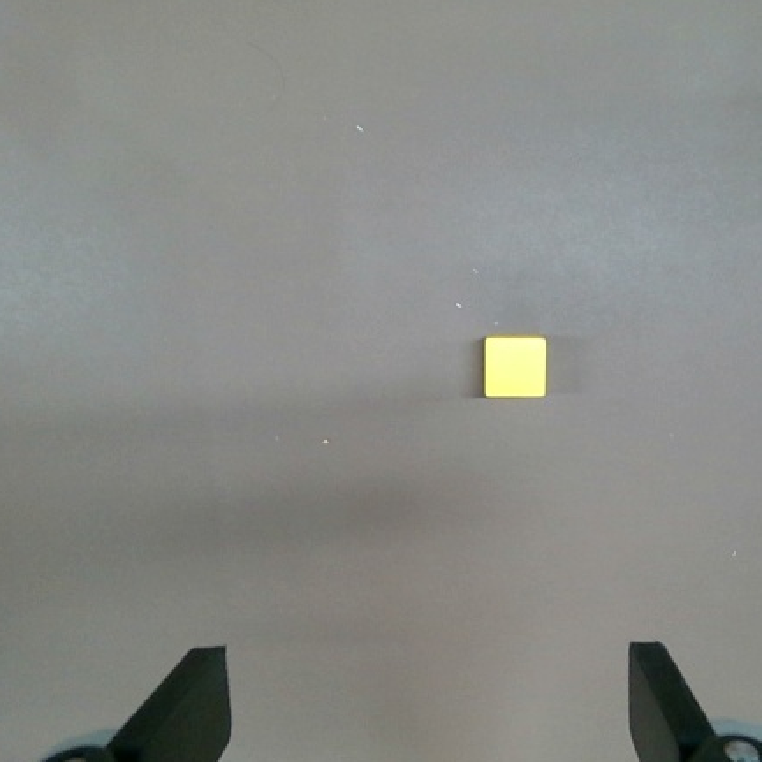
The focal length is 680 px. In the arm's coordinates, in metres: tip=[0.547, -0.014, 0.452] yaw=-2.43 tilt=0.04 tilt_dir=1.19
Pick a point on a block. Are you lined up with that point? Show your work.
Block: pixel (516, 365)
Where the gripper would land: (476, 406)
Gap right in the image ≈ 0.034 m
Gap up in the image ≈ 0.041 m
Image right, in the arm's axes = (cos(yaw), sin(yaw)) = (cos(-2.43), sin(-2.43)) = (-0.757, -0.653)
Image up, in the arm's axes = (-sin(yaw), cos(yaw)) = (0.653, -0.757)
Move = gap right × image right + gap up × image up = 0.034 × (-0.757, -0.653) + 0.041 × (0.653, -0.757) = (0.001, -0.053) m
New position = tip + move = (0.547, -0.014) + (0.001, -0.053) = (0.548, -0.067) m
Distance to move = √(0.001² + (-0.053)²) = 0.053 m
Lined up (within 0.02 m)? 0.053 ≥ 0.02, so no
